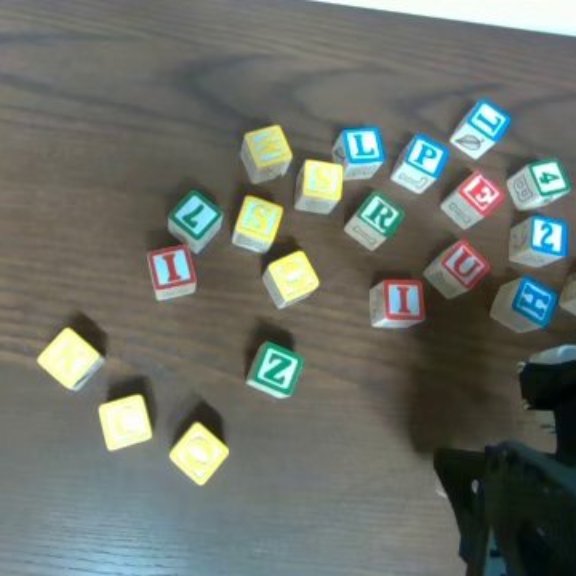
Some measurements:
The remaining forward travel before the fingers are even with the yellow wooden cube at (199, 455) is 7.4 inches.
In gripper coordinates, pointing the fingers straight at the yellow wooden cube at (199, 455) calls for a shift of 0.9 inches to the left and 7.0 inches down.
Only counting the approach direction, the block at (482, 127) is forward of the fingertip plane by 14.6 inches.
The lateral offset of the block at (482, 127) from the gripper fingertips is 8.1 inches to the right.
